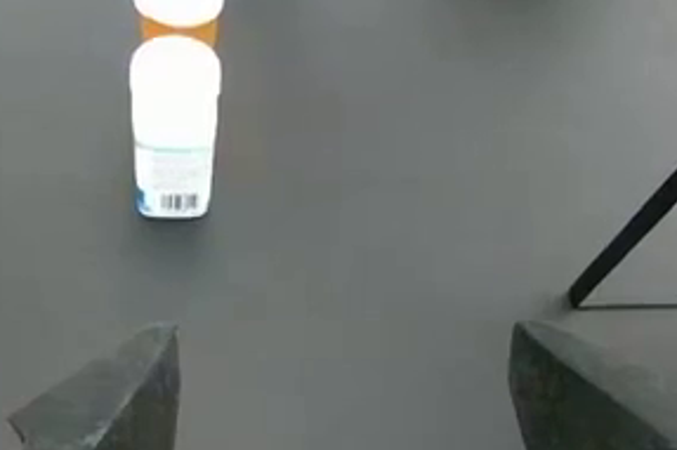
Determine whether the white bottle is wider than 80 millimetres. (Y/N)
N
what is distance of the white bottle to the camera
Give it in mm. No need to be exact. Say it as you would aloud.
Three hundred thirty-six millimetres
